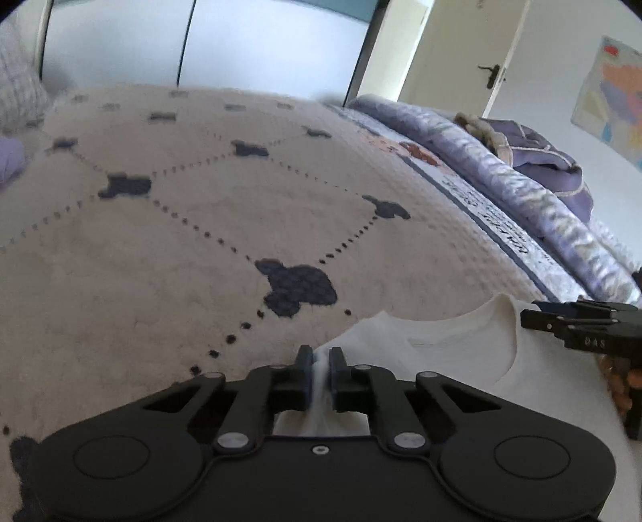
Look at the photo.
[request] Distance of the white t-shirt near (453, 353) from camera < 10 centimeters?
A. Yes
B. No
[reply] B. No
[request] As seen in the photo, which lies farther from the camera: the bed near (168, 248) or the wardrobe near (265, 44)?
A. the wardrobe
B. the bed
[reply] A. the wardrobe
[request] How far does the spot at pixel (360, 289) lie from the point of view of this shot?
A. 24 centimeters
B. 12 centimeters
[reply] A. 24 centimeters
[request] What distance is the spot at pixel (197, 404) from the camera at?
A. 10 centimeters
B. 7 centimeters
C. 14 centimeters
[reply] B. 7 centimeters
[request] Not the pixel distance, the real one: how far is the wardrobe near (265, 44) from the white t-shirt near (453, 353)?
A. 151 centimeters
B. 28 centimeters
C. 86 centimeters
D. 50 centimeters
[reply] A. 151 centimeters
[request] Next, the distance between the spot at pixel (360, 289) and the bed near (168, 248).
A. 15 centimeters
B. 10 centimeters
[reply] A. 15 centimeters
[request] Where along the depth axis is the spot at pixel (517, 256), counting from the camera?
A. 40 centimeters
B. 14 centimeters
C. 24 centimeters
[reply] A. 40 centimeters
[request] Estimate the true distance between the spot at pixel (479, 150) and the spot at pixel (197, 404).
A. 81 centimeters
B. 39 centimeters
[reply] A. 81 centimeters
